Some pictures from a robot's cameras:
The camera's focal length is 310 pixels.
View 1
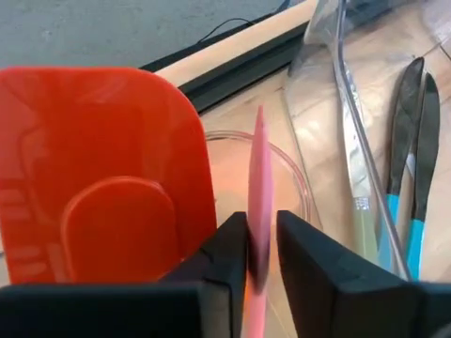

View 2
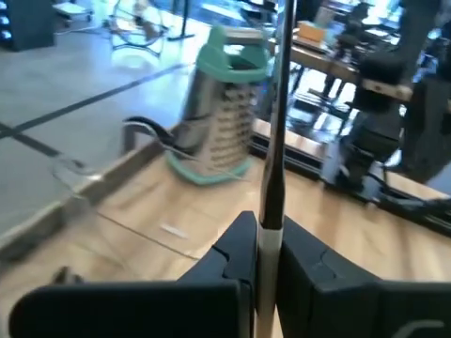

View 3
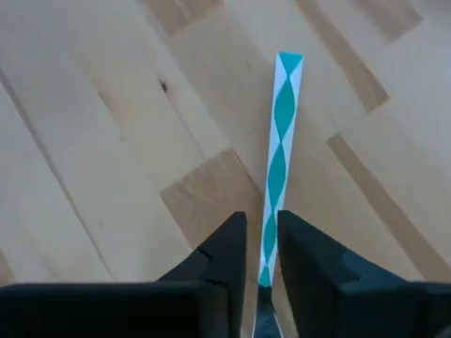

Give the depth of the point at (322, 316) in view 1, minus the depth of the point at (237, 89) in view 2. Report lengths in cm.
-40cm.
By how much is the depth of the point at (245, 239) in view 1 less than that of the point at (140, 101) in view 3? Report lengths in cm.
9cm.
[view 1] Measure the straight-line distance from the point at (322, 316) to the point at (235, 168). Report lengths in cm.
Approximately 16cm.
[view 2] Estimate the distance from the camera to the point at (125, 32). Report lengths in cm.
Approximately 356cm.
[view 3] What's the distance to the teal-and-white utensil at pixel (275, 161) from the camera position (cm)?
Approximately 16cm.
